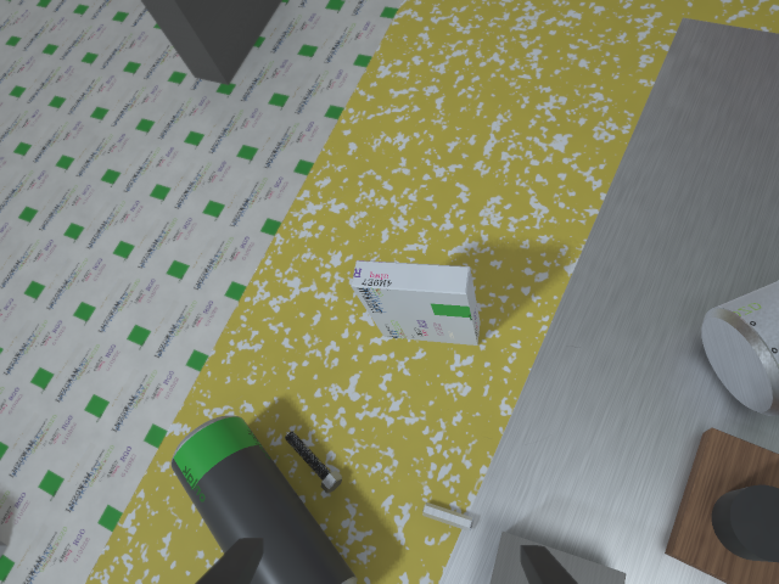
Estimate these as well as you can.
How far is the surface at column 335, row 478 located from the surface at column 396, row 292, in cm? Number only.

13.2

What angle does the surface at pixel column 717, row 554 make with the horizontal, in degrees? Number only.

0

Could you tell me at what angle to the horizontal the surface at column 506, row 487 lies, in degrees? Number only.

0

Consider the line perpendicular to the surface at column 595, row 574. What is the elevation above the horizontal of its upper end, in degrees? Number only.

90

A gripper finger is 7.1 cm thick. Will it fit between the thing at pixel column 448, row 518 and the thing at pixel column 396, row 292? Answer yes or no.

Yes.

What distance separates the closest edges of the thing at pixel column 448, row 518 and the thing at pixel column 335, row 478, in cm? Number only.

5.6

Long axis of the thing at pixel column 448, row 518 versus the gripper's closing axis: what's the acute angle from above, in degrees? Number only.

17

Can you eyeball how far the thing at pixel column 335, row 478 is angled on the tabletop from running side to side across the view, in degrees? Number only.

45

